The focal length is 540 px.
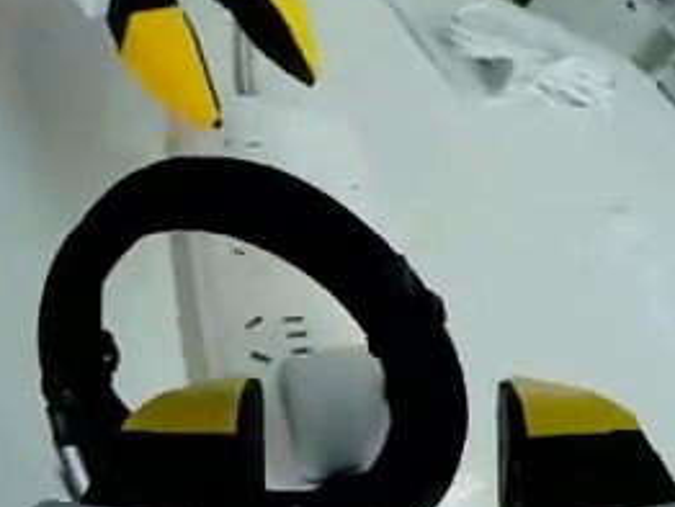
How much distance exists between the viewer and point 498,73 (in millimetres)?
493

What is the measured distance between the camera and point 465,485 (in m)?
0.233

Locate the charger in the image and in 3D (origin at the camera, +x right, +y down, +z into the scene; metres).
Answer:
(331, 405), at (-0.002, 0.039, 0.136)

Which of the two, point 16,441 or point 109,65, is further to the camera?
point 109,65

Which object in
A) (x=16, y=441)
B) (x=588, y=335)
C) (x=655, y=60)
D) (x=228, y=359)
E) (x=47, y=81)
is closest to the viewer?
(x=16, y=441)

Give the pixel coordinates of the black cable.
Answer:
(248, 359)

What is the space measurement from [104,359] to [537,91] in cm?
53.4

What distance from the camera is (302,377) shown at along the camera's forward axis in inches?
5.60

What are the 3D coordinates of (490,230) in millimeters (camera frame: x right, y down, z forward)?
(103, -14, 361)

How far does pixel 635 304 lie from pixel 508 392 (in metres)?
0.331

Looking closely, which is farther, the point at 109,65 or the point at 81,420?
the point at 109,65

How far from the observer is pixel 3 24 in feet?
0.830

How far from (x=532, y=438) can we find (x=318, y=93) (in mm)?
317

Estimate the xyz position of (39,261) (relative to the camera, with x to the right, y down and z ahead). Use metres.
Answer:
(-0.121, 0.008, 0.200)

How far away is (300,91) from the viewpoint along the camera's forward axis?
0.363 metres

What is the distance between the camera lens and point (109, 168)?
246mm

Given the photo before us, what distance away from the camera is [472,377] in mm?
275

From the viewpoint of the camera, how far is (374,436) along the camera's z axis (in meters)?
0.128

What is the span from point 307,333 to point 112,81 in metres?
0.183
